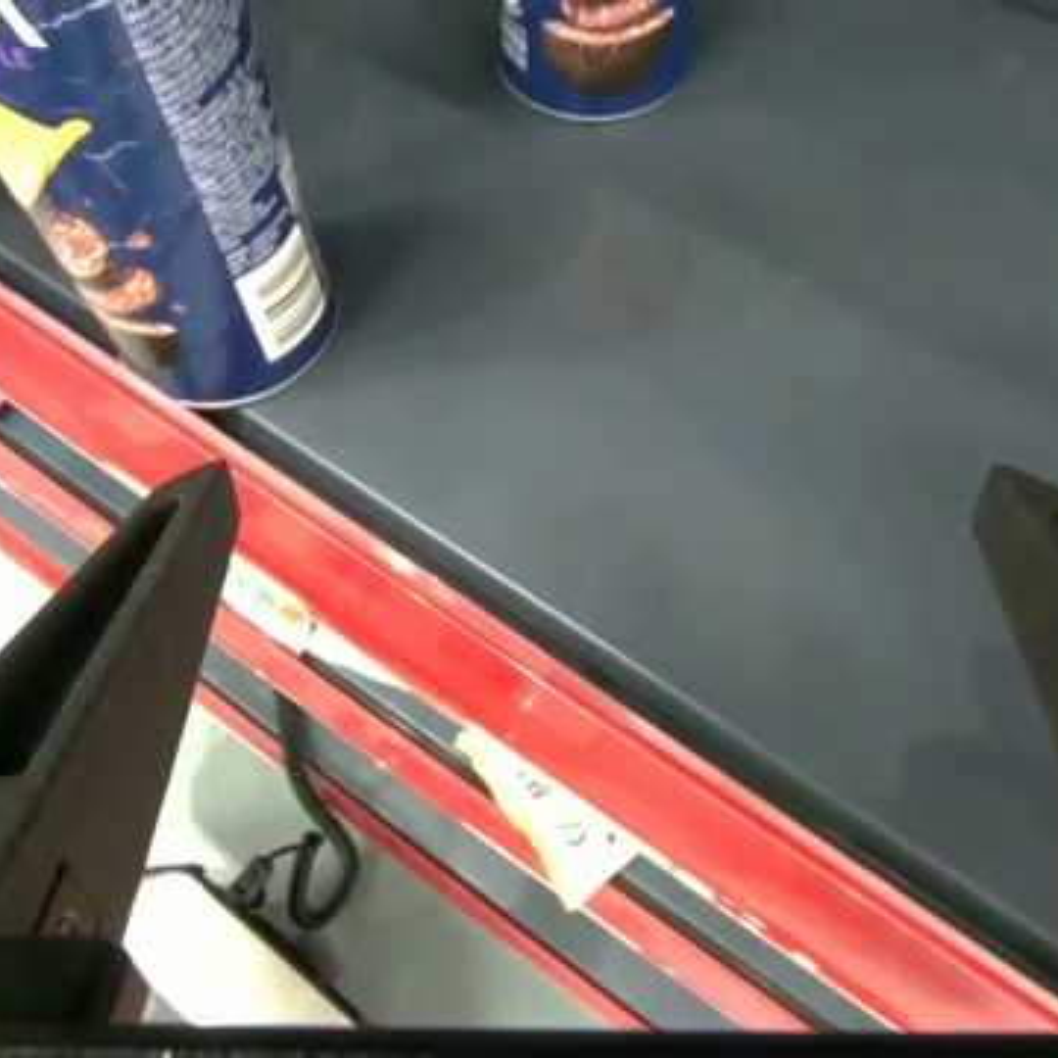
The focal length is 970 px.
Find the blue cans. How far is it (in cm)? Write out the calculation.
Position in the image: (180, 177)
Opposite edges: (37, 226), (263, 67)
Span in pixels = √((263 − 37)² + (226 − 67)²) = 276 px
Actual span ≈ 6.0 cm
Depth = focal length × actual span ÷ span in pixels = 970 × 6.0 ÷ 276 = 21.1 cm
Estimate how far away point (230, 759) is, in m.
1.100
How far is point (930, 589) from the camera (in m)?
0.239
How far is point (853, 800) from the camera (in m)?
0.214
